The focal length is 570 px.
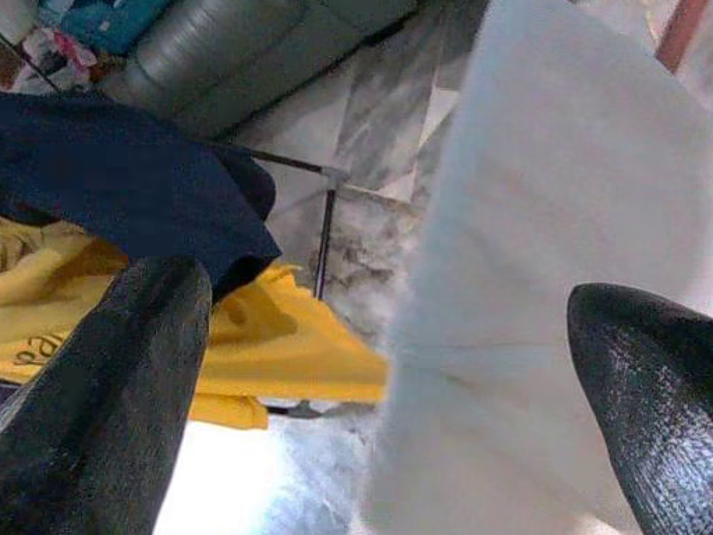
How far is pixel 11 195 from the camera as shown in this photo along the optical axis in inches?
21.10

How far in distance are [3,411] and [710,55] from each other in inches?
38.11

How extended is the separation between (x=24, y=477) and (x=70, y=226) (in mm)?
630

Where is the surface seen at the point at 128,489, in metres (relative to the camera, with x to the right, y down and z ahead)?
(-0.027, 0.026, 0.067)

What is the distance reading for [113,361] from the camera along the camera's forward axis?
0.066 meters

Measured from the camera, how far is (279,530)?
114.6 centimetres

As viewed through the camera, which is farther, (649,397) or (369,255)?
(369,255)

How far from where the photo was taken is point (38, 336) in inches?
20.52

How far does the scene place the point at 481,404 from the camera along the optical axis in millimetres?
126

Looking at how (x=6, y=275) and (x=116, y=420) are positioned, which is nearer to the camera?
(x=116, y=420)

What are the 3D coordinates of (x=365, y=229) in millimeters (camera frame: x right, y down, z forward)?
(18, -81, 1187)

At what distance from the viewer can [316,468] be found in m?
1.108

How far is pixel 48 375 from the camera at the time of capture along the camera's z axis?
6.4 centimetres

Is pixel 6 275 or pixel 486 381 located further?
pixel 6 275

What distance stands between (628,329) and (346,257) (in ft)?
3.723

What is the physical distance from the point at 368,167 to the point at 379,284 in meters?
0.282

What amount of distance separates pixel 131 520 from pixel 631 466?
6.7cm

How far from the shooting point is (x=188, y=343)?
0.300 ft

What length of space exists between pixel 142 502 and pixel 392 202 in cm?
109.0

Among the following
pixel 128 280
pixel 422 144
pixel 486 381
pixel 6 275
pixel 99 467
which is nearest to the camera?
pixel 99 467

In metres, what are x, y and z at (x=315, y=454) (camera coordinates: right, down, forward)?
(-0.083, 0.374, 1.120)

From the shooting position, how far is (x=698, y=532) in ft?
0.213

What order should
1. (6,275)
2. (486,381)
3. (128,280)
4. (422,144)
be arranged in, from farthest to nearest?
(422,144), (6,275), (486,381), (128,280)
